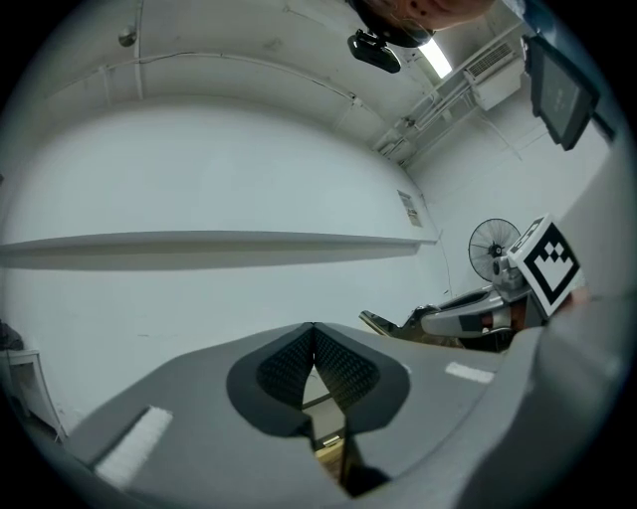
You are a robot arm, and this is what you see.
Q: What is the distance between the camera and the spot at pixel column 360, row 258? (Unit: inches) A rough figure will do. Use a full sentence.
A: Relative to the camera, the spot at pixel column 360, row 258 sits at a depth of 52 inches.
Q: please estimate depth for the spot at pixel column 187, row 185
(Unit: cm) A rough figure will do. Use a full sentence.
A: Looking through the camera, the spot at pixel column 187, row 185 is about 66 centimetres away.
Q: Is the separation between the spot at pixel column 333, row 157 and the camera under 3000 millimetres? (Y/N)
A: Y.
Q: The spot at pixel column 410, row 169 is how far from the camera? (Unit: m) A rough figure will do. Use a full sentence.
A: The z-distance from the camera to the spot at pixel column 410, row 169 is 2.51 metres.
